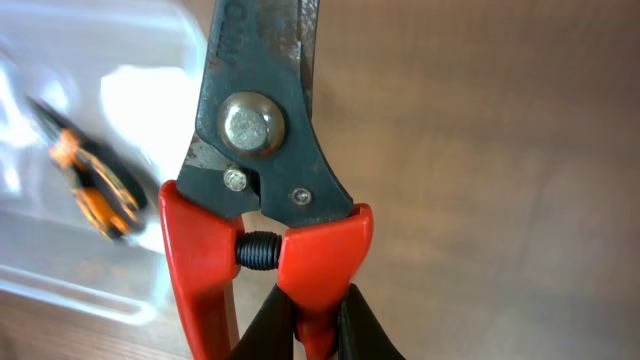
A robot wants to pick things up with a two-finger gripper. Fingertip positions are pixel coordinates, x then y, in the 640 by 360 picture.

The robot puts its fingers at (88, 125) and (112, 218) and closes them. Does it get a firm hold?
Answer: No

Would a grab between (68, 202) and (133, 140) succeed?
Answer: Yes

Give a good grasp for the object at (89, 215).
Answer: [[81, 216], [134, 150]]

